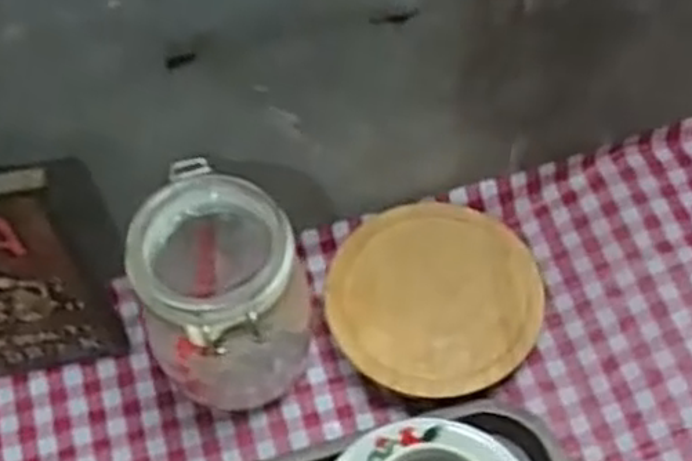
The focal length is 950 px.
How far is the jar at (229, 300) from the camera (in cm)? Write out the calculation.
Edges: (181, 160), (256, 407)
Physical span ~ 16.9 cm
Span in the image = sqrt((256 - 181)**2 + (407 - 160)**2) = 258 px
Depth = focal length * physical span / span in the image = 950 * 16.9 / 258 = 62.2 cm
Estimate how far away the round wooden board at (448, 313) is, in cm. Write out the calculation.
Edges: (324, 300), (545, 300)
Physical span ~ 16.0 cm
Span in the image = 545 - 324 = 221 px
Depth = focal length * physical span / span in the image = 950 * 16.0 / 221 = 68.8 cm
